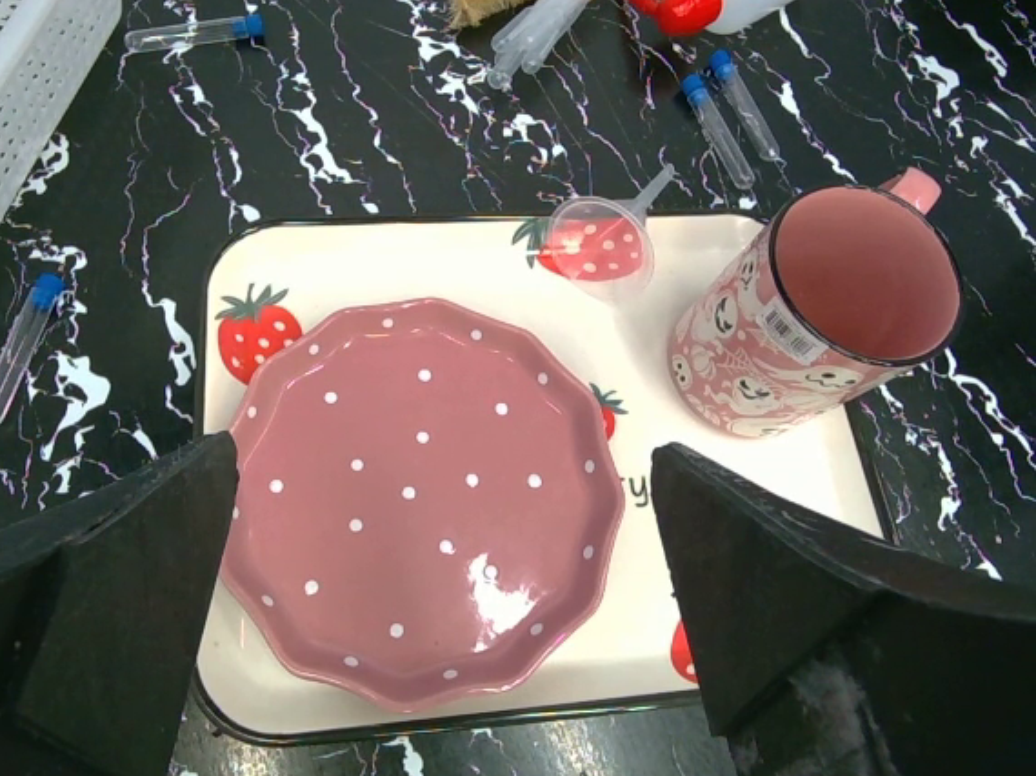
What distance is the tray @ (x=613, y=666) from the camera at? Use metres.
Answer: The depth is 0.335 m.
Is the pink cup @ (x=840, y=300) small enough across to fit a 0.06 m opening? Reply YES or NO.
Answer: NO
